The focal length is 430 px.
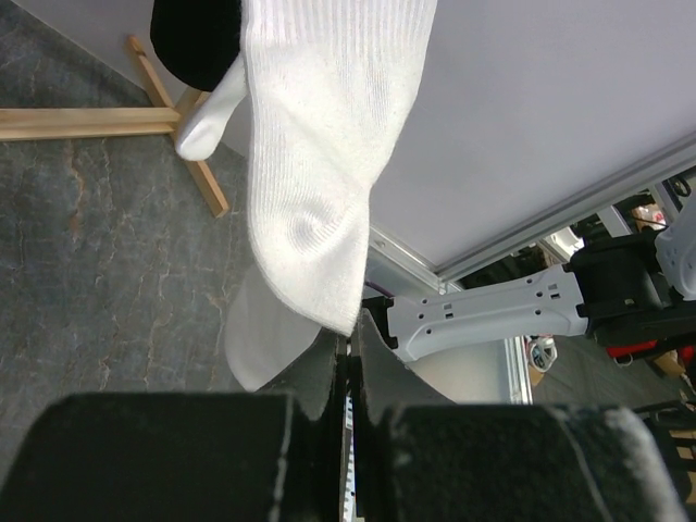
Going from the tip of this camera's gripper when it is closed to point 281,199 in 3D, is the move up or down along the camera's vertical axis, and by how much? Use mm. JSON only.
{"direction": "up", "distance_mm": 39}

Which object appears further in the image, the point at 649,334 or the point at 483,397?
the point at 483,397

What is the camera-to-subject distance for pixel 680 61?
0.52m

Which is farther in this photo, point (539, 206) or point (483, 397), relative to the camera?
point (483, 397)

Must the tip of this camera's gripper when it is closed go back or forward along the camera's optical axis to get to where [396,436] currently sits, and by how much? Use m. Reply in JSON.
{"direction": "back", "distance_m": 0.116}

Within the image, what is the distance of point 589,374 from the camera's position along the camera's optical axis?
9.976 feet

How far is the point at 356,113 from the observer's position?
5.96 inches

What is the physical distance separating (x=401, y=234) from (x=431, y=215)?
0.07 meters

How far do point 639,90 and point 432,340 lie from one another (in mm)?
433

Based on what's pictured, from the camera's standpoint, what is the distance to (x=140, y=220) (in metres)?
0.49

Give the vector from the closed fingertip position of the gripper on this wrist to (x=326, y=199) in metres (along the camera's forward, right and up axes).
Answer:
(-0.009, -0.007, 0.039)

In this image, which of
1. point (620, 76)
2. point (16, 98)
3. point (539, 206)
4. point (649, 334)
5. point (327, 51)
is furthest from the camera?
point (539, 206)

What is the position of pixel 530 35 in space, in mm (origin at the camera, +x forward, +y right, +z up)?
(509, 213, 275)

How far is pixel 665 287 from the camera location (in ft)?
1.24

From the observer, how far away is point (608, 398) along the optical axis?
308.0cm

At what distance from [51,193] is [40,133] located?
0.06 meters

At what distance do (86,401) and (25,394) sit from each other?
42.4 centimetres

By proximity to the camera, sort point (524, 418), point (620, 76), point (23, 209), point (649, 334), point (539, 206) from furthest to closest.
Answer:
point (539, 206), point (620, 76), point (23, 209), point (649, 334), point (524, 418)

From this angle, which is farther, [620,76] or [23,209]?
[620,76]

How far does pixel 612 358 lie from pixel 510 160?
3539 mm

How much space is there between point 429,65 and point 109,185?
0.42m

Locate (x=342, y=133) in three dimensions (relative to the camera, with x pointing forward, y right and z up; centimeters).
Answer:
(14.9, -0.4, 4.5)

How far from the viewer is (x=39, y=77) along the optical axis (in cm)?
48.3

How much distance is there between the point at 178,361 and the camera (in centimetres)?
45.4

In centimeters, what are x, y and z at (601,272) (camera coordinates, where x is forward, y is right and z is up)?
(40.1, 23.5, -0.9)

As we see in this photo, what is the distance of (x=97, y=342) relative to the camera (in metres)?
0.41

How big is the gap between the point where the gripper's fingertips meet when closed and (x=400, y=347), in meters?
0.31
